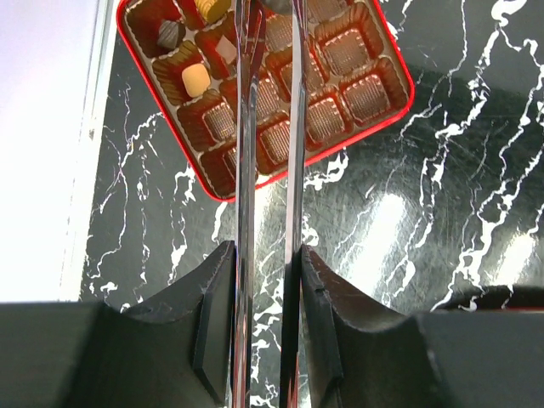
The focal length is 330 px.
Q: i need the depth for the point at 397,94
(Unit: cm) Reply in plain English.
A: I'd estimate 26.7 cm.
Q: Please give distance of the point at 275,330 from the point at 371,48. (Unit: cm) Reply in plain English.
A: roughly 29.4 cm
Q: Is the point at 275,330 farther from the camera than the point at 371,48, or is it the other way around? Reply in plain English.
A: It would be the point at 275,330.
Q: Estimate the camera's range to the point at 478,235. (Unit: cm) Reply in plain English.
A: About 30.5 cm from the camera.
